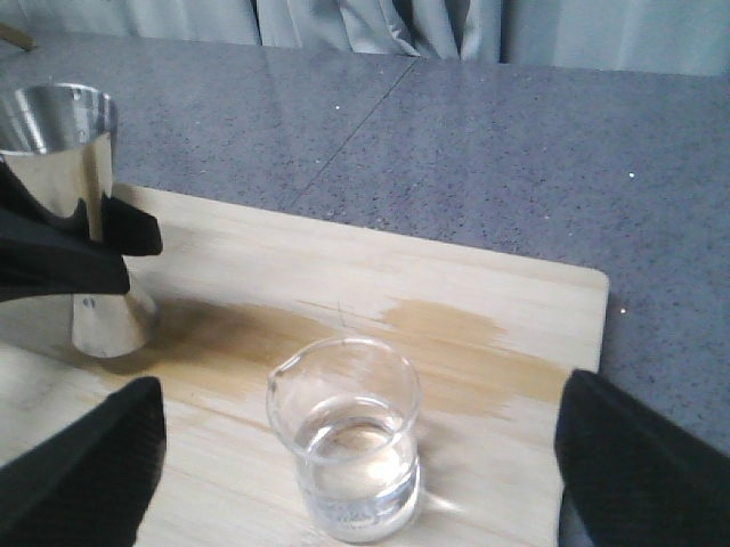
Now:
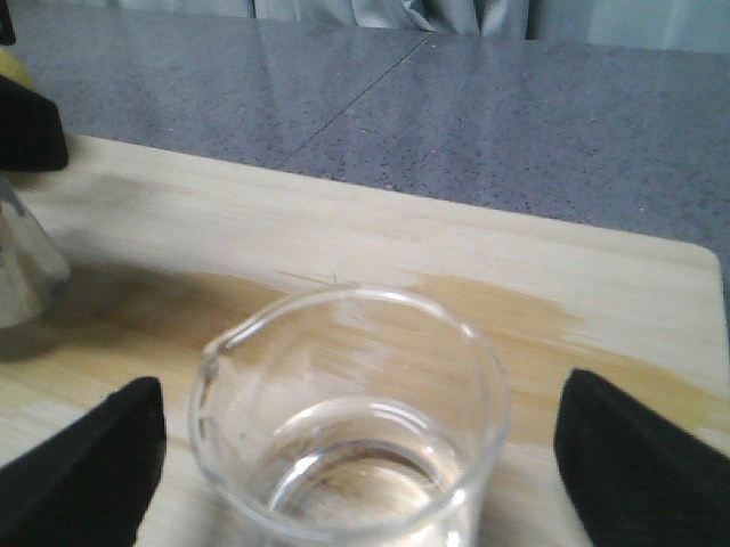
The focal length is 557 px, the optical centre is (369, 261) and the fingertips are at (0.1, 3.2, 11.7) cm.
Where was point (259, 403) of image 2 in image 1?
[298, 400]
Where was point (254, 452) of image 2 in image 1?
[297, 426]
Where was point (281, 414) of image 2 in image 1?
[309, 405]
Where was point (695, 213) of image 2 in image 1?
[611, 236]
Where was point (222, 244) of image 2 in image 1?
[258, 280]
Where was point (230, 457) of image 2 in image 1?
[286, 429]
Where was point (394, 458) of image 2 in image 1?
[373, 426]
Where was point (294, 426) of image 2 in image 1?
[316, 411]
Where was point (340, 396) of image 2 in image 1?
[340, 394]
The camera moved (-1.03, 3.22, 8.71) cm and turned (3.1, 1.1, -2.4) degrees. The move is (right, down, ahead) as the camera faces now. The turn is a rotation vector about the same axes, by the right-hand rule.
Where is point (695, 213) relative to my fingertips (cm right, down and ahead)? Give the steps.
Same point in image 1: (611, 236)
Lens distortion: small
With the camera's turn undone = (611, 236) rotated by (-3.1, -1.1, 2.4) degrees = (598, 276)
Disparity in x = 598 − 695 = -97 px
Pixels from centre = 598 − 369 = 229 px
Depth = (focal length × move right − pixels from centre × move ahead) / disparity = (557 × (-1.03) − 229 × 8.71) / (-97) = (-573.71 − 1994.59) / (-97) = -2568.3 / (-97) = 26.5 cm
Right of the camera ≈ 15.4 cm
Down from the camera ≈ -2.2 cm
Offset = (right, down, depth) − fingertips = (15.4, -2.2, 26.5) − (0.1, 3.2, 11.7) = (15.3, -5.4, 14.8) cm
Between the fingers? no
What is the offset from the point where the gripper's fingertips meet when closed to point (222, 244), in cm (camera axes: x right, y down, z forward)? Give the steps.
Same point in image 1: (258, 280)
Lens distortion: small
With the camera's turn undone = (258, 280) rotated by (-3.1, -1.1, 2.4) degrees = (245, 305)
Disparity in y = 305 − 244 = 61 px
Pixels from centre = 305 − 261 = 44 px
Depth = (focal length × move down − pixels from centre × move ahead) / disparity = (557 × 3.22 − 44 × 8.71) / 61 = (1793.54 − 383.24) / 61 = 1410.3 / 61 = 23.1 cm
Right of the camera = (x − centre x) × depth / focal length = (222 − 369) × 23.1 / 557 = -6.1 cm
Down from the camera = (y − centre y) × depth / focal length = (244 − 261) × 23.1 / 557 = -0.7 cm
Offset = (right, down, depth) − fingertips = (-6.1, -0.7, 23.1) − (0.1, 3.2, 11.7) = (-6.2, -3.9, 11.4) cm
Between the fingers? no
